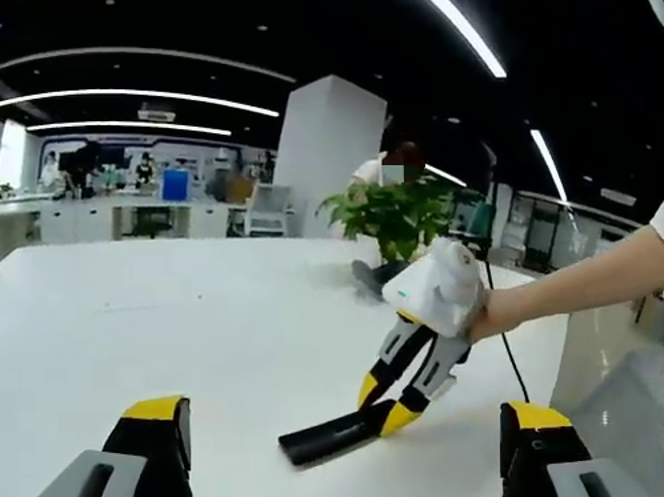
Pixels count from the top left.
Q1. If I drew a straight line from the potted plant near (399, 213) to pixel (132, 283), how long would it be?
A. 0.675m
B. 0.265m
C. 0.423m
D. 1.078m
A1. A.

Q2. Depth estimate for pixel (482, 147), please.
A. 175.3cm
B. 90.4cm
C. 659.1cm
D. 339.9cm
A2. A.

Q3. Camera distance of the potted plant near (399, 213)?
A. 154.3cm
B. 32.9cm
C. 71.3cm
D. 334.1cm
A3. C.

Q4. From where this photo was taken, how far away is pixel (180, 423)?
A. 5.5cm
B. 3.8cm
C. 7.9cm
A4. C.

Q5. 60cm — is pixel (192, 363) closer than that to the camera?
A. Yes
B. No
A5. A.

